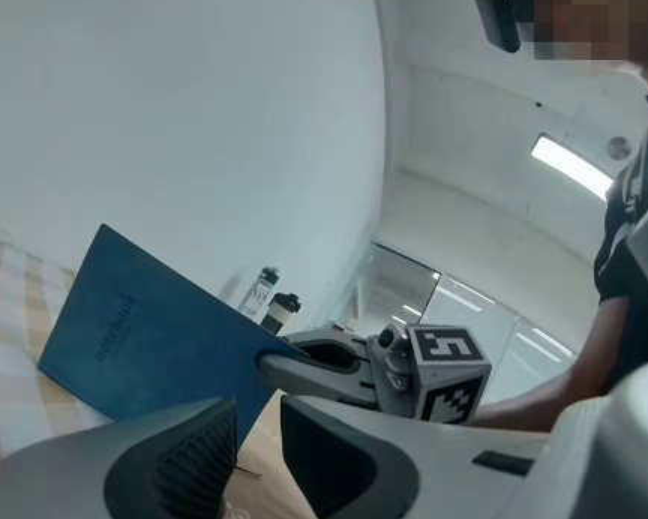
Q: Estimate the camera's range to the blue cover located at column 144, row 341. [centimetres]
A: 13.9
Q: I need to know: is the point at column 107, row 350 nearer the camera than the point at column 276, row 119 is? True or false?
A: true
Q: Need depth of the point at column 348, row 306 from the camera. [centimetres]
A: 320.8
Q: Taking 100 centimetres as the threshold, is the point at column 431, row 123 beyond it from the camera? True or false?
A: true
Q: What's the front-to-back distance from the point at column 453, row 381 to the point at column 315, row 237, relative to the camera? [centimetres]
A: 116.6
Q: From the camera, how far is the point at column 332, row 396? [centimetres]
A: 16.4
